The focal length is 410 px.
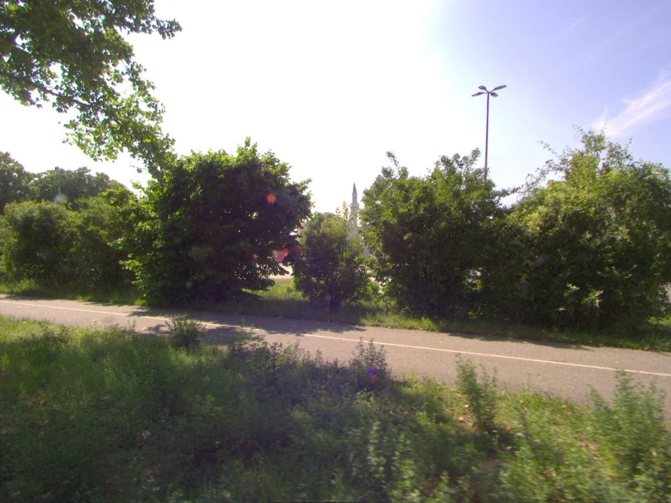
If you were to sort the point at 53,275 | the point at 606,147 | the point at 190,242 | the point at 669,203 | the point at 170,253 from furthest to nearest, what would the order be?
the point at 53,275 → the point at 190,242 → the point at 170,253 → the point at 606,147 → the point at 669,203

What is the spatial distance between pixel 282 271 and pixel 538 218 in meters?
8.52

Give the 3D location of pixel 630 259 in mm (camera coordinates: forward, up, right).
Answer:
(8190, -153, 5643)

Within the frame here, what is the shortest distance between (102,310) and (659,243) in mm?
13498

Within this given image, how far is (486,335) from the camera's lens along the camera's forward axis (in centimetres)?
837

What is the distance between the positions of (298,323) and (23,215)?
15658 millimetres

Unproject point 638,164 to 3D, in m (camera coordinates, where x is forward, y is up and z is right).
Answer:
(8.10, 1.58, 5.71)

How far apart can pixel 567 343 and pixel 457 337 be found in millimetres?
1906

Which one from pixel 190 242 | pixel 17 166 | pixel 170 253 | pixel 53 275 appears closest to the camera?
pixel 170 253

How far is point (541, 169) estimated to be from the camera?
836 cm

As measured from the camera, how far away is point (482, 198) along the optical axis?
9887 mm

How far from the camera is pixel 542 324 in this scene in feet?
29.0

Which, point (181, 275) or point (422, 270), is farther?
point (181, 275)

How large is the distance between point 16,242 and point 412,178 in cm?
1808

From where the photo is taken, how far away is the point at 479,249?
9599 millimetres

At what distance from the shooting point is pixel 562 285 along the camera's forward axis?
840cm

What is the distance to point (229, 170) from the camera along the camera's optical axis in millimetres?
11961

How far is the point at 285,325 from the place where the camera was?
9446 millimetres

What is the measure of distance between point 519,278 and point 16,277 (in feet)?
66.1

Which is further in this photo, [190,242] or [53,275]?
[53,275]

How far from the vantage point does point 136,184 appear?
12810 mm

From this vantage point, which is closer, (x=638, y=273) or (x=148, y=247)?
(x=638, y=273)

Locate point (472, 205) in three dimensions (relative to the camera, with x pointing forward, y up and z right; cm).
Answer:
(1044, 110, 337)
